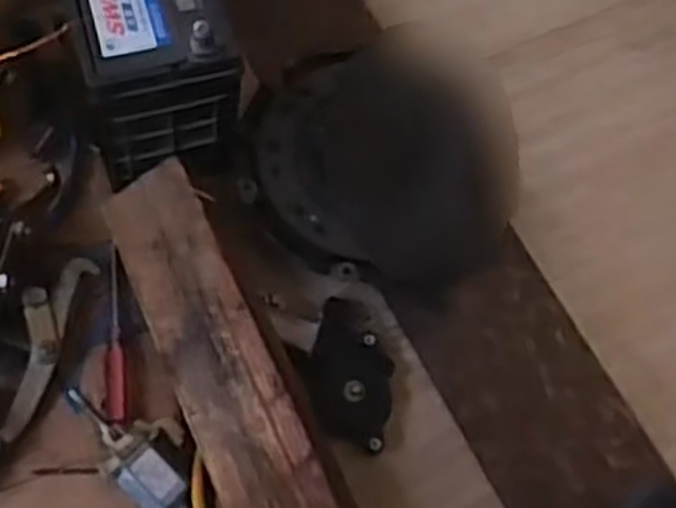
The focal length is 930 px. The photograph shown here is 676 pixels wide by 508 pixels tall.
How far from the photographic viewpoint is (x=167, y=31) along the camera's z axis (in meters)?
0.731

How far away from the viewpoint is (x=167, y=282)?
801 millimetres

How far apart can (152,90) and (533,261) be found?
417mm

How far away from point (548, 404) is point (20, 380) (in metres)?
0.467

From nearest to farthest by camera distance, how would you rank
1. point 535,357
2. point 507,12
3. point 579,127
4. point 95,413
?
point 95,413 → point 535,357 → point 579,127 → point 507,12

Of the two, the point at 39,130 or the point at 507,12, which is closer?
the point at 39,130

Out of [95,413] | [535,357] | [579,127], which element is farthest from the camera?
[579,127]

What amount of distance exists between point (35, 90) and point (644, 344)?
63.3 cm

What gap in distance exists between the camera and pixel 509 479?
2.738 feet

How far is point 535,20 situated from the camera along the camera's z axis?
3.741 feet

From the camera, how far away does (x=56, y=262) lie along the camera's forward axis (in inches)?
32.57

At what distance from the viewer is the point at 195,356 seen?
0.781 metres

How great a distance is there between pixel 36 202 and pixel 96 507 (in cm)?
27.6

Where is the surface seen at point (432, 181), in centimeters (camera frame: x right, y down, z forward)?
(9.2, -7.2, 91.7)

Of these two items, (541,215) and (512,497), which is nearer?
(512,497)

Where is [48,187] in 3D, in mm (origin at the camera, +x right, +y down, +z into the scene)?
(-270, -61, 847)

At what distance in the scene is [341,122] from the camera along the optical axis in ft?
3.091

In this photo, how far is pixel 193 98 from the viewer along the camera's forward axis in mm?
755

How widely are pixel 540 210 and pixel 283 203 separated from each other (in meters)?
0.267

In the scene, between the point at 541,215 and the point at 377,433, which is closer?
the point at 377,433

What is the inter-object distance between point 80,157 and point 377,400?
36.1 cm

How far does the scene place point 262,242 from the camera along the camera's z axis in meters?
0.893

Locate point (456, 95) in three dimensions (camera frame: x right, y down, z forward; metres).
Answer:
(0.119, -0.160, 0.936)
